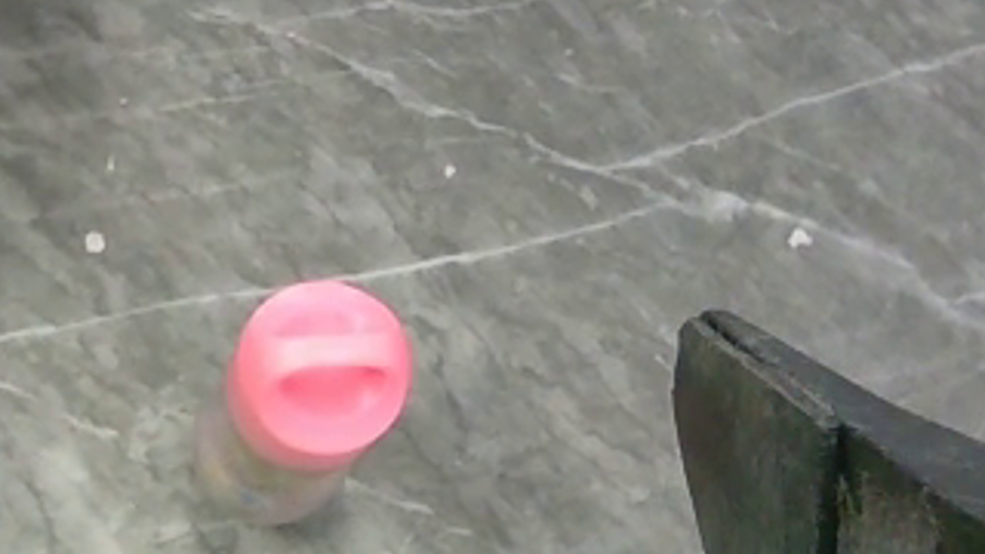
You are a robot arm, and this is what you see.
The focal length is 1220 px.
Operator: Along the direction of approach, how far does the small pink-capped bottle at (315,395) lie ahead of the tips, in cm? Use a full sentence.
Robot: Ignoring sideways offset, the small pink-capped bottle at (315,395) is ahead of the fingertips along the tool axis by 5.7 cm.
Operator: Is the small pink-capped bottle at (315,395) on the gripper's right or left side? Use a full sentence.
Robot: Compared with the jaws, the small pink-capped bottle at (315,395) is off to the left.
